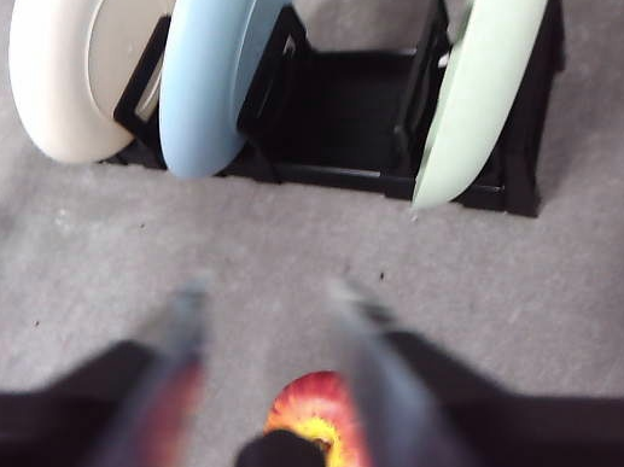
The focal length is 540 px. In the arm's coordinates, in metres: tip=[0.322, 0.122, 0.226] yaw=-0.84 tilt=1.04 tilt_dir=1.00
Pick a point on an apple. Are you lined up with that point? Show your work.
Apple: at (313, 408)
Where the gripper would land if lowered vertically: (431, 443)
Error right in the image ≈ -0.045 m
Error up in the image ≈ 0.008 m
Image right, in the arm's axes = (cos(yaw), sin(yaw)) = (cos(-0.84), sin(-0.84)) = (0.667, -0.745)
Image up, in the arm's axes = (-sin(yaw), cos(yaw)) = (0.745, 0.667)
Move = error right · image right + error up · image up = -0.045 · (0.667, -0.745) + 0.008 · (0.745, 0.667) = (-0.024, 0.039) m
New position = tip + move = (0.322, 0.122) + (-0.024, 0.039) = (0.298, 0.161) m
Distance to move = √((-0.024)² + 0.039²) = 0.046 m
Lined up (within 0.02 m)? 0.046 ≥ 0.02, so no
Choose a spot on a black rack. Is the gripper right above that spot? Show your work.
Black rack: at (328, 118)
Where the gripper would land if lowered vertically: (431, 443)
Error right in the image ≈ -0.038 m
Error up in the image ≈ 0.229 m
Image right, in the arm's axes = (cos(yaw), sin(yaw)) = (cos(-0.84), sin(-0.84)) = (0.667, -0.745)
Image up, in the arm's axes = (-sin(yaw), cos(yaw)) = (0.745, 0.667)
Move = error right · image right + error up · image up = -0.038 · (0.667, -0.745) + 0.229 · (0.745, 0.667) = (0.145, 0.181) m
New position = tip + move = (0.322, 0.122) + (0.145, 0.181) = (0.467, 0.303) m
Distance to move = √(0.145² + 0.181²) = 0.232 m
Lined up (within 0.02 m)? 0.232 ≥ 0.02, so no
